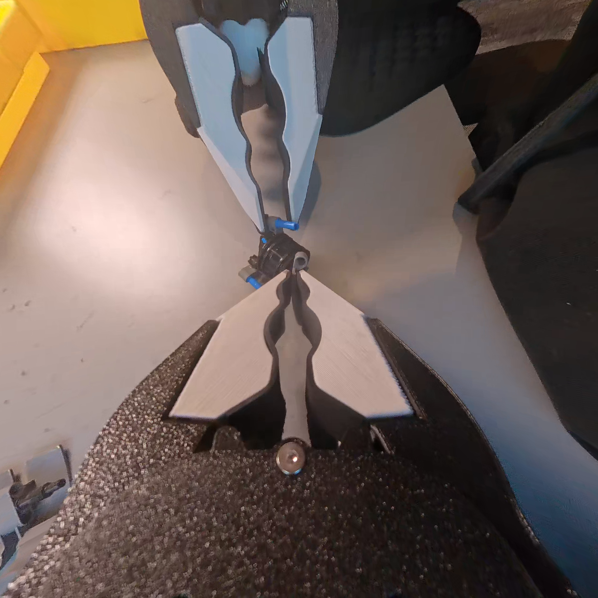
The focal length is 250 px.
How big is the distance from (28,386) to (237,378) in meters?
0.20

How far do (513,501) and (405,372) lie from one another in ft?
0.11

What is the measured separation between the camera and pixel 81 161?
237 mm

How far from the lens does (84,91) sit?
270 mm

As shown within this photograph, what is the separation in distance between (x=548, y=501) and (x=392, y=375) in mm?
134

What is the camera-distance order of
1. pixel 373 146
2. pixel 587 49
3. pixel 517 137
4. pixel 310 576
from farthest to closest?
pixel 373 146
pixel 517 137
pixel 587 49
pixel 310 576

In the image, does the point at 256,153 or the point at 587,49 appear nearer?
the point at 587,49

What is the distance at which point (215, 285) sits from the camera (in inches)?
7.20

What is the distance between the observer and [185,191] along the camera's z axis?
0.21 meters

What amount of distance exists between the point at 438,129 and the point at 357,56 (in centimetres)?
9.4

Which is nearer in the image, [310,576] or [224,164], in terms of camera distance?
[310,576]

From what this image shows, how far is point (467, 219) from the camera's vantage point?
17.9 cm

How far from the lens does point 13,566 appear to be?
12.7cm

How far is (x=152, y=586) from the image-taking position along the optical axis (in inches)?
1.46

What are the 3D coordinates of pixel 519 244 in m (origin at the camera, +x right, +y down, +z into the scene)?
(0.119, -0.029, 0.135)

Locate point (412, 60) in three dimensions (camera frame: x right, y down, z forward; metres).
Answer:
(0.093, -0.196, 0.206)

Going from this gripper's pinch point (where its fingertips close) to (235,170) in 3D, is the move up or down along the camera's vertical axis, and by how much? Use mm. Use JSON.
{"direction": "up", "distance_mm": 59}

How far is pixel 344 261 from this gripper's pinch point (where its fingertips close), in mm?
43

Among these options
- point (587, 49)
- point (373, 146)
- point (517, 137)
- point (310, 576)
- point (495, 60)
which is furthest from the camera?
point (495, 60)

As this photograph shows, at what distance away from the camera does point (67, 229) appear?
0.698 feet

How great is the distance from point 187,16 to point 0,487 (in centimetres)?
28.0

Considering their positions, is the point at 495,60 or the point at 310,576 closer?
the point at 310,576

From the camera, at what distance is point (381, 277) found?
0.564ft

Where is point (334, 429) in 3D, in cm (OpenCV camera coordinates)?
(1.1, 3.9, 7.5)

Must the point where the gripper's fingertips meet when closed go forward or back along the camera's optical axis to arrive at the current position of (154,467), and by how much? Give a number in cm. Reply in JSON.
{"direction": "back", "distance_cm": 9.9}

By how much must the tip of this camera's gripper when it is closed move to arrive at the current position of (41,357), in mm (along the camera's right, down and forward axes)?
(-183, 56, 26)

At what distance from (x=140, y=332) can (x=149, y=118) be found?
216 mm
